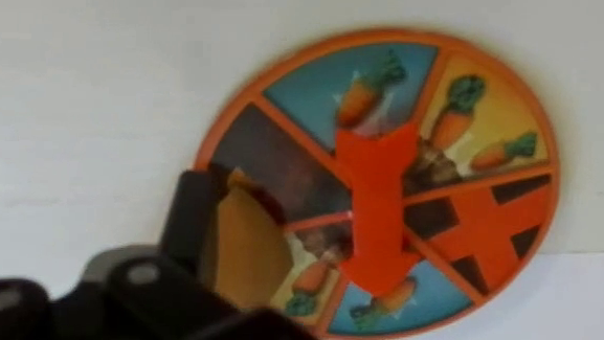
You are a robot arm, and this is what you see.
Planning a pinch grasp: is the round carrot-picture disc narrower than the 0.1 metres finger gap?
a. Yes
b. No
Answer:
a. Yes
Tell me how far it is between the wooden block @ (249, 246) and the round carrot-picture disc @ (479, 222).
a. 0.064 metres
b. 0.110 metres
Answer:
a. 0.064 metres
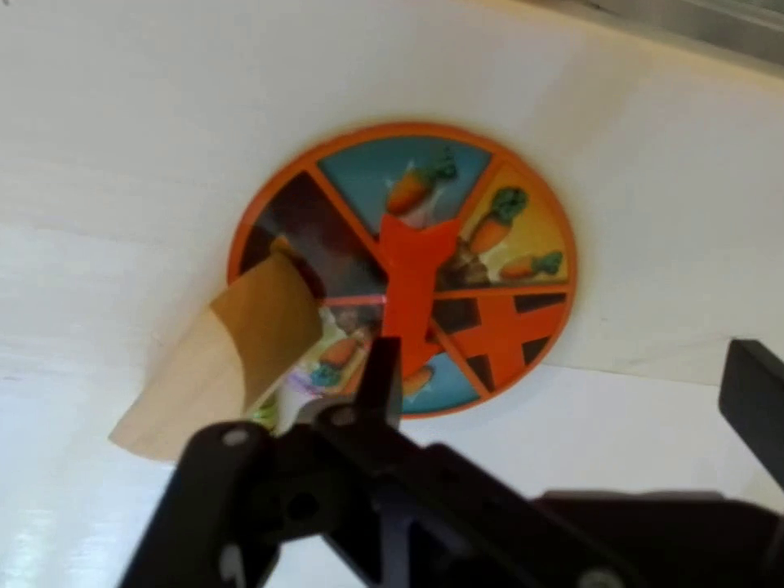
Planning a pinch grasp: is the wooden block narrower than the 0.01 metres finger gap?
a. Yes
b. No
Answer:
b. No
